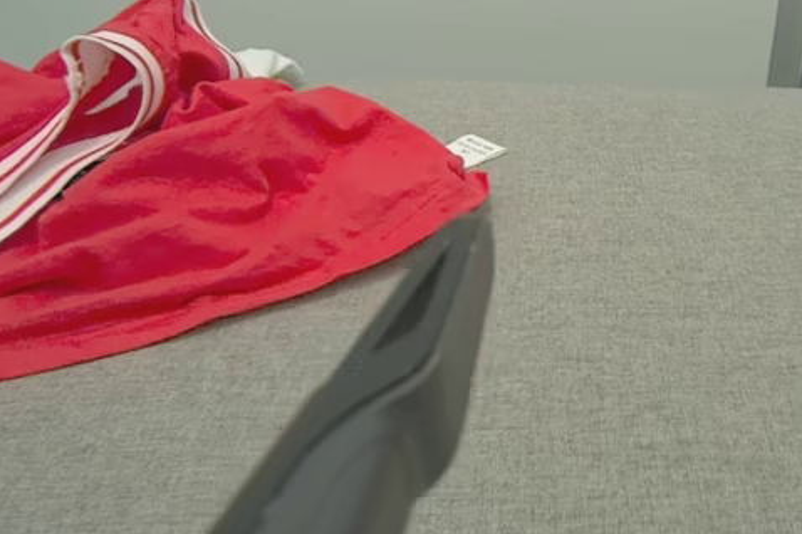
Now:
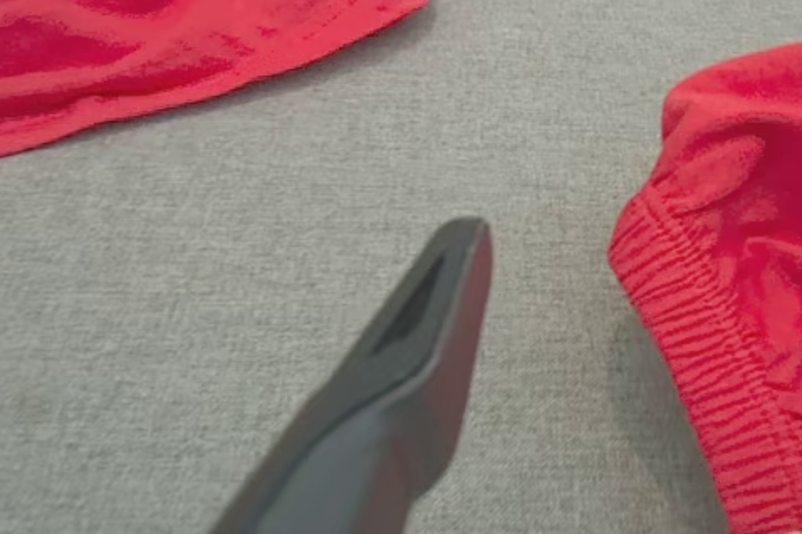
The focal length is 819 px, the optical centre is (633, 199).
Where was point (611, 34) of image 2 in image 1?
[640, 219]
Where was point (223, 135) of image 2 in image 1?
[314, 324]
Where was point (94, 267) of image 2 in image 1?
[210, 443]
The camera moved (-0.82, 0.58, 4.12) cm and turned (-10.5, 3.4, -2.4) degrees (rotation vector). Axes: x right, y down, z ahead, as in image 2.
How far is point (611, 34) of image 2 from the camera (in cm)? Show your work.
Match in image 1: (640, 219)
Lens distortion: small
Without the rotation = (640, 219) rotated by (10.5, -3.4, 2.4) degrees = (593, 67)
Parallax in y = 67 - 34 = 33 px
Pixels from centre = 67 - 199 = -132 px
Depth = (focal length · move down - pixels from centre · move ahead) / parallax = (819 · 0.58 - (-132) · 4.12) / 33 = (475.02 - (-543.84)) / 33 = 1018.86 / 33 = 30.9 cm
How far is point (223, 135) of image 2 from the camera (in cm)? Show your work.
Match in image 1: (314, 324)
Lens distortion: small
Without the rotation = (314, 324) rotated by (10.5, -3.4, 2.4) degrees = (258, 160)
Parallax in x = 258 - 223 = 35 px
Pixels from centre = 258 - 633 = -375 px
Depth = (focal length · move right - pixels from centre · move ahead) / parallax = (819 · (-0.82) - (-375) · 4.12) / 35 = (-671.58 - (-1545)) / 35 = 873.42 / 35 = 25.0 cm
